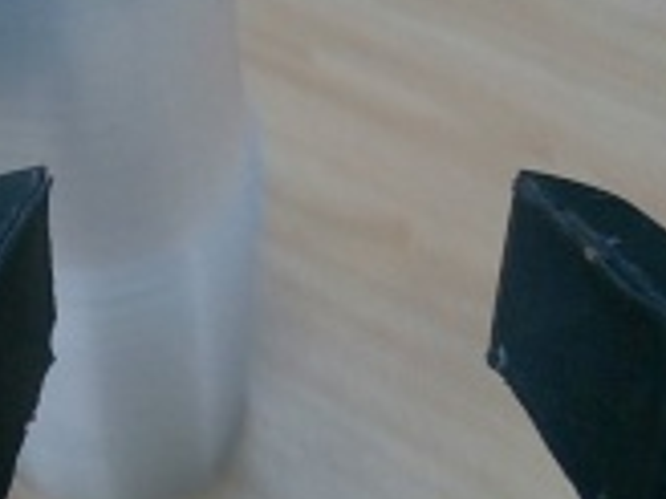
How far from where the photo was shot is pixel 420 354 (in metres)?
0.267

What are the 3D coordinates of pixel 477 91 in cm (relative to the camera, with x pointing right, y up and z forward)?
(5.3, 6.1, 34.7)

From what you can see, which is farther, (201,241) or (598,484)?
(201,241)

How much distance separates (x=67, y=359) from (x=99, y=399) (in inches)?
0.62

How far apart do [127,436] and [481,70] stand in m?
0.219

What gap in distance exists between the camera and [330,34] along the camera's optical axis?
361 mm

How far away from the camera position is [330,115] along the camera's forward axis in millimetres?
329

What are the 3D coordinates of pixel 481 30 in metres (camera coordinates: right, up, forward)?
(0.059, 0.091, 0.373)

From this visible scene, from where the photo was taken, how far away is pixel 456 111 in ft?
1.106

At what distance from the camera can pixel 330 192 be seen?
0.997 feet

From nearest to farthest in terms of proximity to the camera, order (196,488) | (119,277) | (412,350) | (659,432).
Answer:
(659,432) < (119,277) < (196,488) < (412,350)

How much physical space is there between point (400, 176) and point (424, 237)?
0.027 m

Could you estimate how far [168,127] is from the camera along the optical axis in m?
0.143

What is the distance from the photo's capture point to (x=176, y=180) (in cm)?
15.2

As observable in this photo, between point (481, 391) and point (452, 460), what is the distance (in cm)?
2.4

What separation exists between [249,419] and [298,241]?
6.6 centimetres

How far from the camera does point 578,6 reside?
1.280 feet

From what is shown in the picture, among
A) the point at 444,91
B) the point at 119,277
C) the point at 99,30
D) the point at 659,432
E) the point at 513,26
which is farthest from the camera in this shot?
the point at 513,26

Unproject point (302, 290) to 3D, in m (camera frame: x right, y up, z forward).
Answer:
(-0.010, -0.012, 0.277)

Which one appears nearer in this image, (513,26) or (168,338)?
(168,338)

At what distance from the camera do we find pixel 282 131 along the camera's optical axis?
1.054ft

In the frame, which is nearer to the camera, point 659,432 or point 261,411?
point 659,432

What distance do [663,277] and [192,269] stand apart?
4.02 inches
